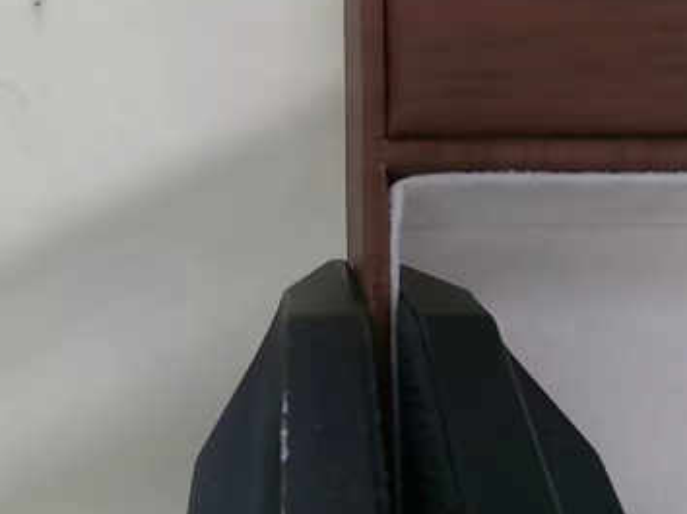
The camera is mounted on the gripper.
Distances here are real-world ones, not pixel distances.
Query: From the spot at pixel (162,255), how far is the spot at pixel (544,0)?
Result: ~7.1 cm
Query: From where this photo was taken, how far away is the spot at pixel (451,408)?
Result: ~6.7 cm
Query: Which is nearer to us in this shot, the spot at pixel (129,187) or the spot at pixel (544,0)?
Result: The spot at pixel (544,0)
